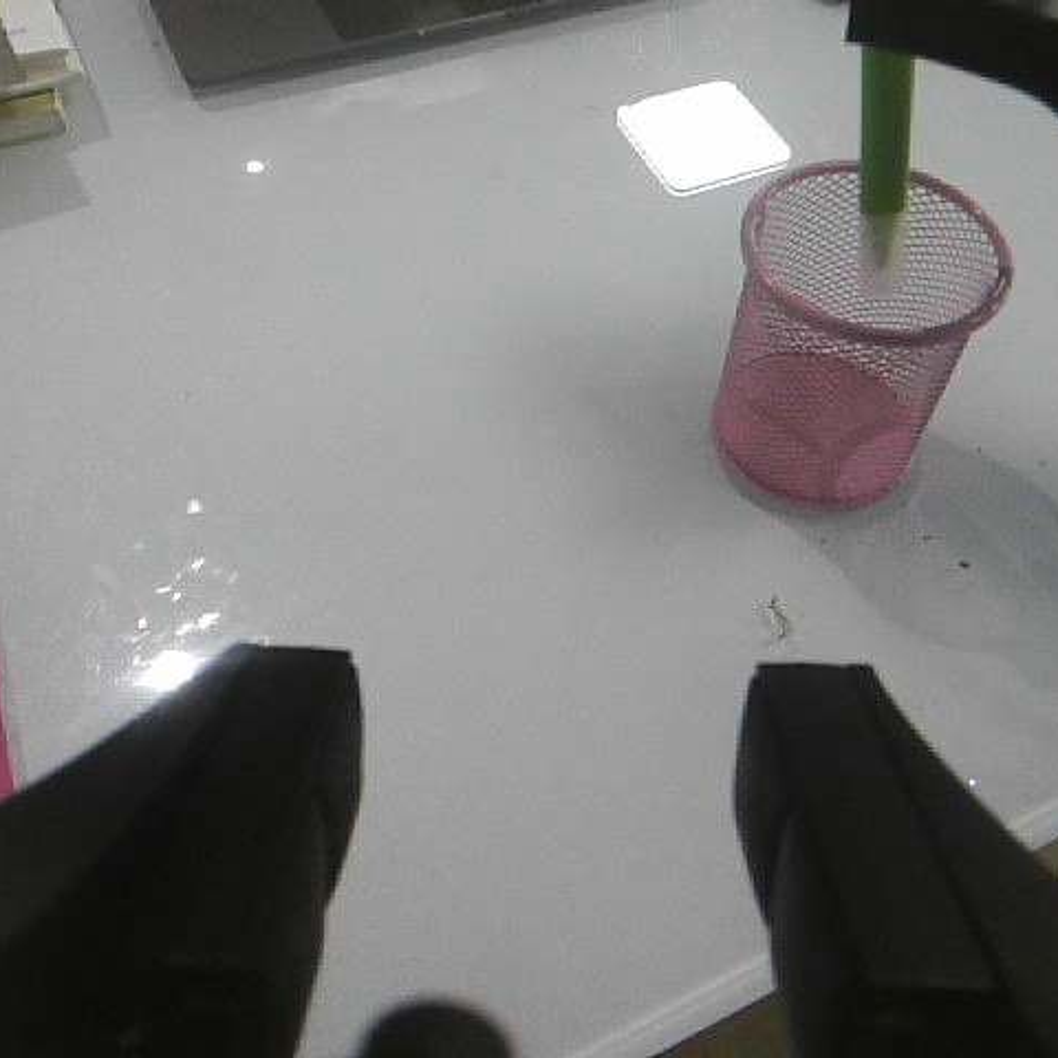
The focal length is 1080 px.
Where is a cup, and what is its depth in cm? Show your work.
Position in the image: (845, 342)
Opposite edges: (736, 317), (959, 356)
Size in the image = √((959 − 736)² + (356 − 317)²) = 226 px
Real size ≈ 7.4 cm
Distance = focal length × real size ÷ size in the image = 1080 × 7.4 ÷ 226 = 35.4 cm
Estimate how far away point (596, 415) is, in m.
0.438
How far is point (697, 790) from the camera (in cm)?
34.6
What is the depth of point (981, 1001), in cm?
7.1
